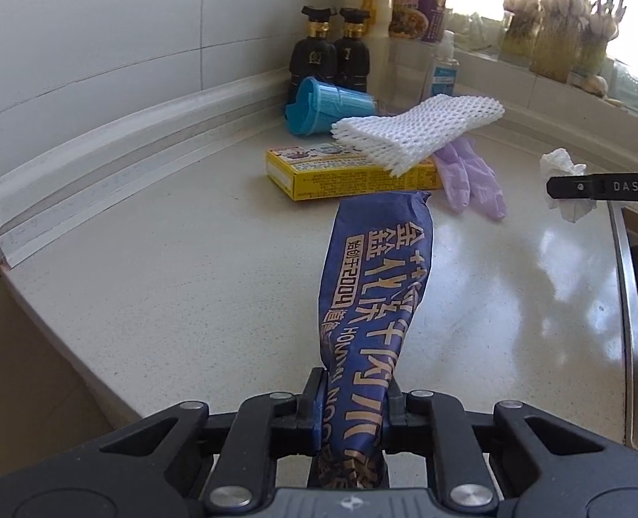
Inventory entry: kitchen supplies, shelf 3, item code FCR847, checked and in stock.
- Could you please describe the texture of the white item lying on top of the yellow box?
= It has an open, net-like mesh texture.
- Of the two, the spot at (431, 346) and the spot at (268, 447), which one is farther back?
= spot at (431, 346)
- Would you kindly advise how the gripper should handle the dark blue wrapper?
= Hold it gently but securely so that the soft packaging isn't crushed or torn.
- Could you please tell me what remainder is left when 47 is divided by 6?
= The remainder is 5.
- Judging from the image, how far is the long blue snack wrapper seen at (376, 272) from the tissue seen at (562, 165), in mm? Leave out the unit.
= 228
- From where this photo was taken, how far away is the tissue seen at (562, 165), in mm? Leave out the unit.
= 266
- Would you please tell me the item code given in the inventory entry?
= The item code in the entry is FCR847.
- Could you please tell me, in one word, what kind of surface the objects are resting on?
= Countertop
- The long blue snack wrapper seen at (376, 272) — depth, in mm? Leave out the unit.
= 132
